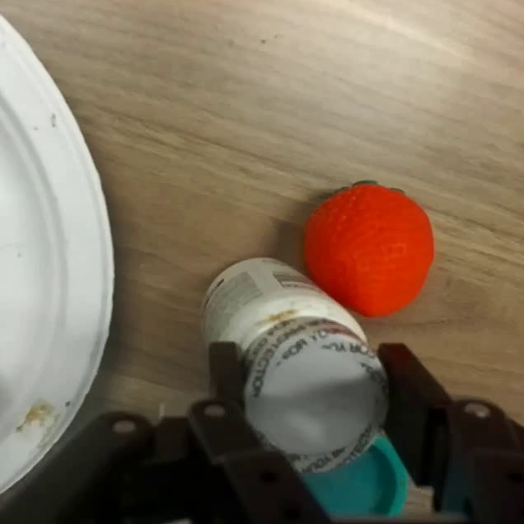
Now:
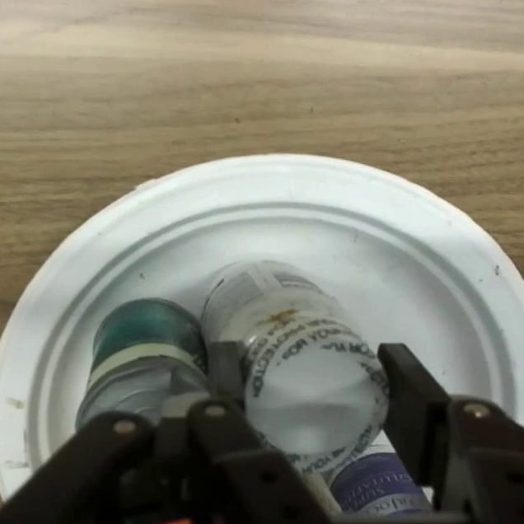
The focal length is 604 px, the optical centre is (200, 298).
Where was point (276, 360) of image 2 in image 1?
moved
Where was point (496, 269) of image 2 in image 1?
[52, 118]
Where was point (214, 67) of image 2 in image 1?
out of view
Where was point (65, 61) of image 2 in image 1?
out of view
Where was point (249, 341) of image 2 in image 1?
moved
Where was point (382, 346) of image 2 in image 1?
on the gripper
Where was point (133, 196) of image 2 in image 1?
out of view
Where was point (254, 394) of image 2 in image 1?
moved
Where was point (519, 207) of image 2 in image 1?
[128, 87]
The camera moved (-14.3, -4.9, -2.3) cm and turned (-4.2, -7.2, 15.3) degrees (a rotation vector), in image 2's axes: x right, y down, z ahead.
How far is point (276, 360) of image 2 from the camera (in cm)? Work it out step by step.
Match in image 1: it moved, so can't triangulate
Depth ≈ 15.2 cm
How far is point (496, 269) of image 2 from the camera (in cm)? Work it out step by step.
Match in image 1: (52, 118)
Lens distortion: small
Corrected for the turn = (52, 118) rotated by (4.2, 7.2, -15.3) degrees = (80, 110)
Parallax in x = 80 − 496 = -416 px
Pixels from centre = 80 − 200 = -120 px
Depth = (focal length × move right − pixels from centre × move ahead) ÷ parallax = (604 × (-14.3) − (-120) × (-2.3)) ÷ (-416) = (-8637.2 − 276) ÷ (-416) = -8913.2 ÷ (-416) = 21.4 cm
